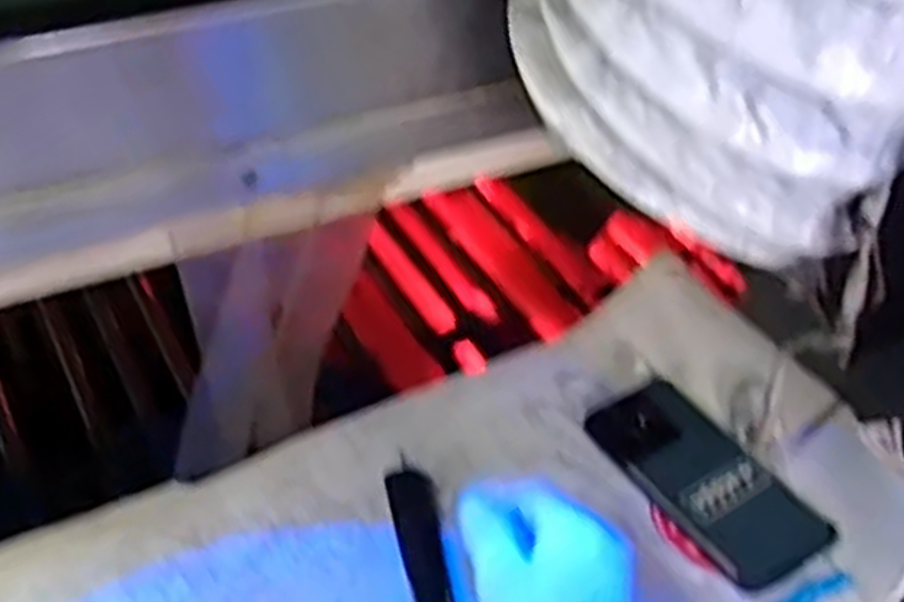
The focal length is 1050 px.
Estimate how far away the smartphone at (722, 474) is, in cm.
70.8
